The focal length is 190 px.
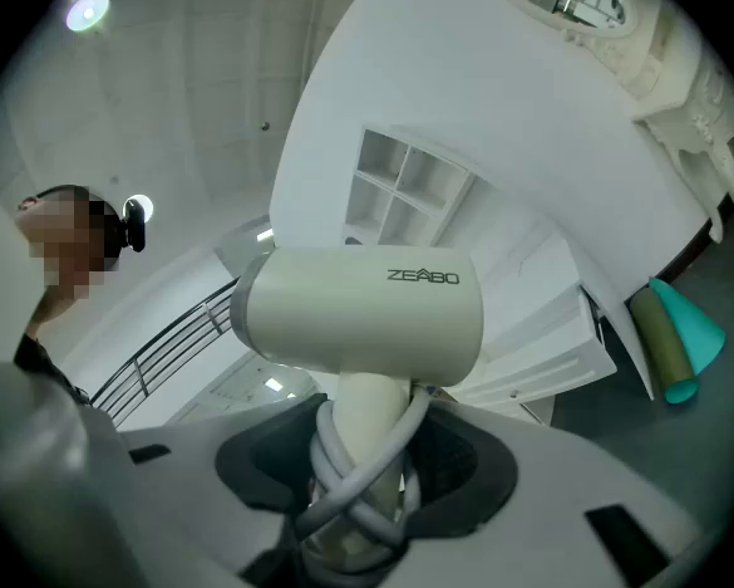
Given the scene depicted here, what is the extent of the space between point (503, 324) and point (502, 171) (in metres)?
0.78

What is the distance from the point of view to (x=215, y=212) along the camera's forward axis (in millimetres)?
3731

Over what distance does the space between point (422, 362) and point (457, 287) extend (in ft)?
0.13

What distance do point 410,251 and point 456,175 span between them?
1.19 metres

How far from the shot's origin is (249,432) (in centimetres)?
5.2

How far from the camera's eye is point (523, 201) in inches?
30.72

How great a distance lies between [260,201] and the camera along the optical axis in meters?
4.29

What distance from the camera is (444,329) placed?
0.260ft

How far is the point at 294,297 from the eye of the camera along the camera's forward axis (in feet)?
0.29

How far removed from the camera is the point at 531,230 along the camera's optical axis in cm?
82.6

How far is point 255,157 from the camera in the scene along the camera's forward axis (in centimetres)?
377.6

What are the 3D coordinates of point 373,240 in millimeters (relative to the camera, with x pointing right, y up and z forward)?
(47, 392, 1362)

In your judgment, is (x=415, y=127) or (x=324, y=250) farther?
(x=415, y=127)

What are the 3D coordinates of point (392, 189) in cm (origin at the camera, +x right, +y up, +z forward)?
(14.7, 60.8, 101.6)

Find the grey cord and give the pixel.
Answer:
(339, 462)

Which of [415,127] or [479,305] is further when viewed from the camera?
[415,127]

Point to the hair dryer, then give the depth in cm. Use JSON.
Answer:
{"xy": [363, 312], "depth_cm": 8.3}

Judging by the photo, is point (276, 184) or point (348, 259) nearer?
point (348, 259)

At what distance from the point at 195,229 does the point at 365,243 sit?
15.029 ft
